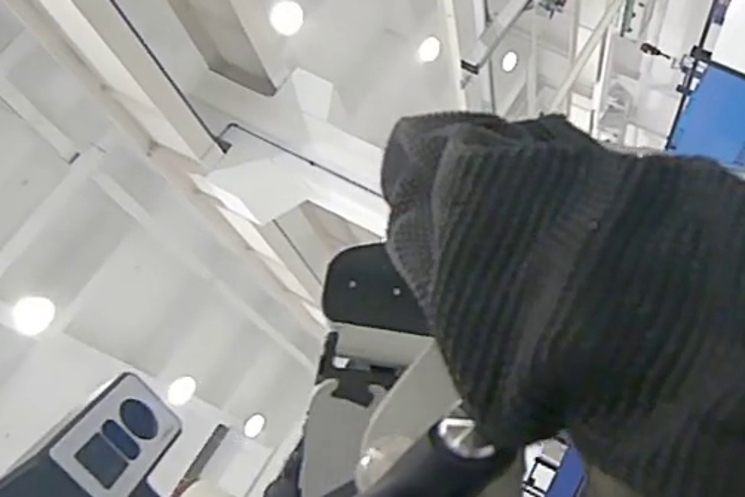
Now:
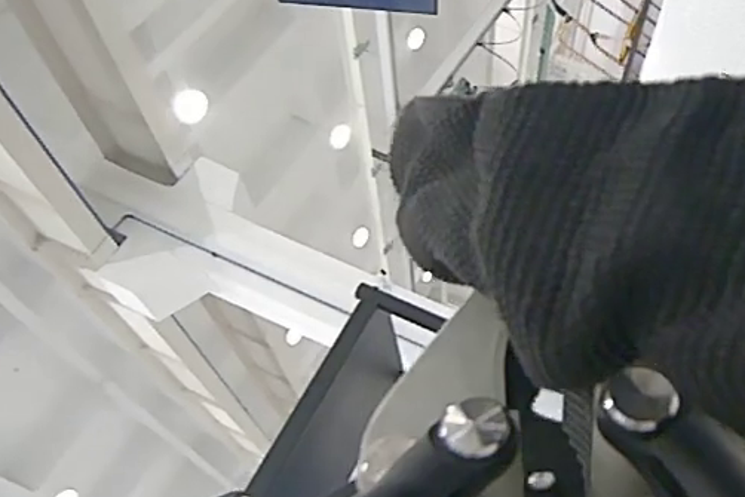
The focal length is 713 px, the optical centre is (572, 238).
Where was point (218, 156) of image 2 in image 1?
[314, 67]
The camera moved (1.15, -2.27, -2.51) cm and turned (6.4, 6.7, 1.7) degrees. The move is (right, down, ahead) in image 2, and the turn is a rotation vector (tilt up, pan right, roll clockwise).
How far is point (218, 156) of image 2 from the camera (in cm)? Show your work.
Same point in image 1: (314, 67)
Lens distortion: small
Corrected for the turn = (314, 67) rotated by (-6.4, -6.7, -1.7) degrees = (217, 152)
Disparity in y = 152 - 156 = -4 px, too small to triangulate
Depth: about 495.8 cm
